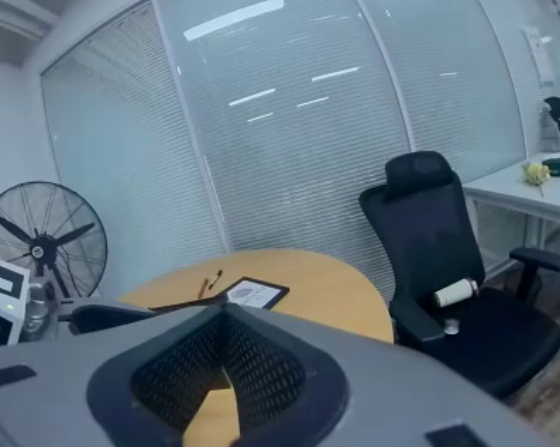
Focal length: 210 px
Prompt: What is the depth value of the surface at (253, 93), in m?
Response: 0.944 m from the camera.

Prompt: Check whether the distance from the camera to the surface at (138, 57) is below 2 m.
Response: Yes

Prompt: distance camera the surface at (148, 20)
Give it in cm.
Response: Estimated at 76.4 cm.

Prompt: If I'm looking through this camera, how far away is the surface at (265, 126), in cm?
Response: Depth: 99.3 cm.

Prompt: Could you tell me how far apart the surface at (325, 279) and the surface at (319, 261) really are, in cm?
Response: 13.1 cm or so.

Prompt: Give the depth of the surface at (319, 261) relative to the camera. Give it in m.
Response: It's about 0.809 m away.

